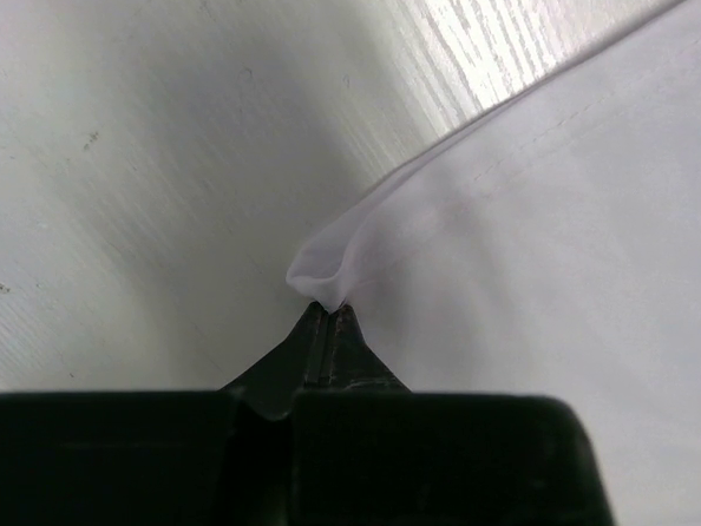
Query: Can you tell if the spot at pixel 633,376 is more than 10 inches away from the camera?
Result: No
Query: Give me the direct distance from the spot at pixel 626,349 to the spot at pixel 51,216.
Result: About 7.4 inches
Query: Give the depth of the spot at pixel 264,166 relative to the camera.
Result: About 5.2 inches
